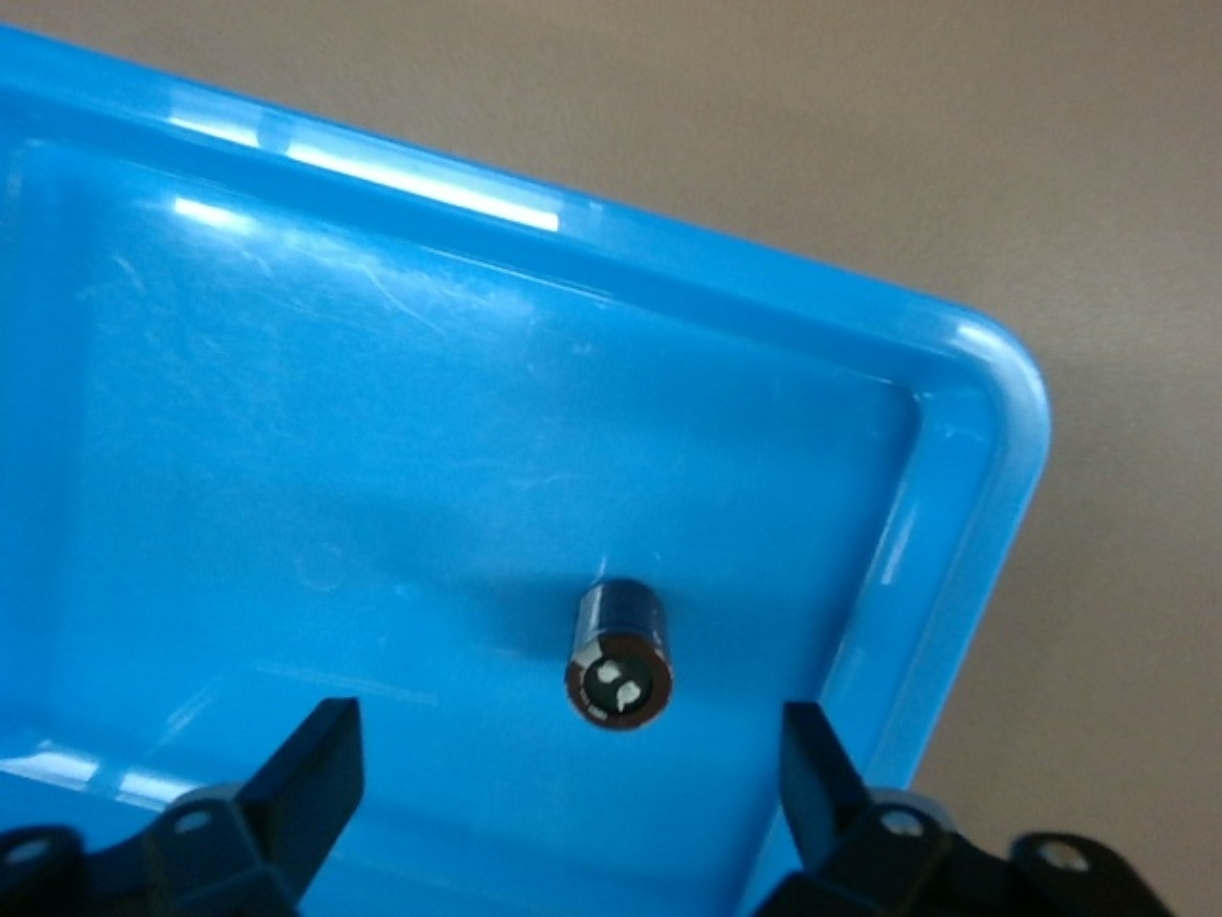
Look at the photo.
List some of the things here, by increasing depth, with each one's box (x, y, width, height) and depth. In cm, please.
small dark cylinder: [565, 579, 107, 151], 20.4 cm
blue plastic tray: [0, 31, 1048, 886], 23.1 cm

